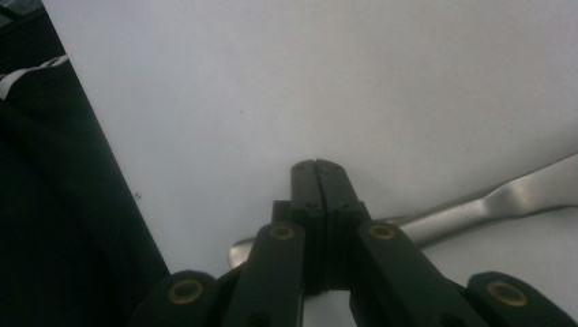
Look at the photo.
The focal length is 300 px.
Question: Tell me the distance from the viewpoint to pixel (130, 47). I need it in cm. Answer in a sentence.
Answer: Pixel (130, 47) has a depth from the camera of 13.1 centimetres.

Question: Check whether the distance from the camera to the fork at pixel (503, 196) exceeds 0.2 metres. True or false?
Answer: False

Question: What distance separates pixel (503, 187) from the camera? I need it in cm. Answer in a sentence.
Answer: Measured from the camera, pixel (503, 187) is 9.2 centimetres away.

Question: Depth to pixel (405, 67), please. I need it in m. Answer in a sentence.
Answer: Pixel (405, 67) lies at roughly 0.114 metres from the camera.

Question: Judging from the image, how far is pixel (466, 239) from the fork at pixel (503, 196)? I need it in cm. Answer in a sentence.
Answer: The Euclidean distance from pixel (466, 239) to the fork at pixel (503, 196) measures 2.0 centimetres.

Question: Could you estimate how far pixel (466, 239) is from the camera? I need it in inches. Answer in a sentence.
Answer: The estimated depth of pixel (466, 239) from the camera is 4.1 inches.

